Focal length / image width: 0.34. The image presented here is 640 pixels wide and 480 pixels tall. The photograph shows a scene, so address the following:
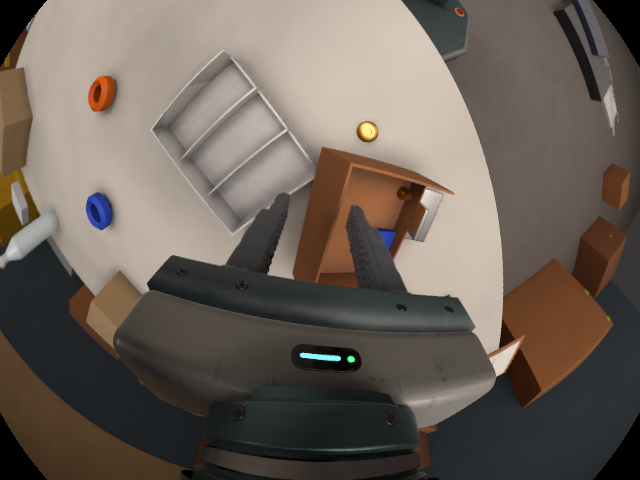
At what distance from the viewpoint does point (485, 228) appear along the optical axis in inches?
13.94

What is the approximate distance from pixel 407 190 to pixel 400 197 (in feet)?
0.051

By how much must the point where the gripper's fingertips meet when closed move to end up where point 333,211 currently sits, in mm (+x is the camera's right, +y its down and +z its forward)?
(15, 0, 8)

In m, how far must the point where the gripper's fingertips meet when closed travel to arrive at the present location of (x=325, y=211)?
0.028

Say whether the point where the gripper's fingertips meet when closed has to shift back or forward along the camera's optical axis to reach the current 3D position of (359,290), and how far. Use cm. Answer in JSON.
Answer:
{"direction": "back", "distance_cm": 12.6}

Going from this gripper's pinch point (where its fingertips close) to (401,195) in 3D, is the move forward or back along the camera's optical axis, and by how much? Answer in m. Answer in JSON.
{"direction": "forward", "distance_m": 0.107}

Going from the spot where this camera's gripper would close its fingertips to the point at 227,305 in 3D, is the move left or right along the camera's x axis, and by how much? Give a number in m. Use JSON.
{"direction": "left", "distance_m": 0.028}

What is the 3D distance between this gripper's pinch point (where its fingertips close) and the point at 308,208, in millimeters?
83

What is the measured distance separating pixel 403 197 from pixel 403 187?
1.6cm

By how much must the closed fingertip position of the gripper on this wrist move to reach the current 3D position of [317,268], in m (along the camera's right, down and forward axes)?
(-0.002, 0.060, 0.041)

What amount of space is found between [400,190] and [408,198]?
1.7cm

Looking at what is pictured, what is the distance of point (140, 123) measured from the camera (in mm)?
265

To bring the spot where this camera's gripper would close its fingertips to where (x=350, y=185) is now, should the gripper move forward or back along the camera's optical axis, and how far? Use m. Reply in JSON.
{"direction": "forward", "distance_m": 0.084}

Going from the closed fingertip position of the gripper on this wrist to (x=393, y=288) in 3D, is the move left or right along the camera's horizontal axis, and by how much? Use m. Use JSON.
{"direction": "right", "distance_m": 0.037}

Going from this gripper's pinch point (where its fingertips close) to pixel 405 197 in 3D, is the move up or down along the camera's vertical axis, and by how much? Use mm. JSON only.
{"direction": "up", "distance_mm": 36}

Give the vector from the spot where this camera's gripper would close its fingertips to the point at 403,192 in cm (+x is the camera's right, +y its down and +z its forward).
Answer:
(12.8, -4.4, 10.4)

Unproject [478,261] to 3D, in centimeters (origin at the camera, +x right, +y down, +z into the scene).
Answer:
(34.9, 4.7, 39.4)

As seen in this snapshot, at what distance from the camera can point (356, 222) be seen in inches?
6.71

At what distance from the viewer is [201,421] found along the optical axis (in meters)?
1.848

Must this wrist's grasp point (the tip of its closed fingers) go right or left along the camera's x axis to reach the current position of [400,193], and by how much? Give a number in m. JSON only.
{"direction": "right", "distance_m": 0.124}
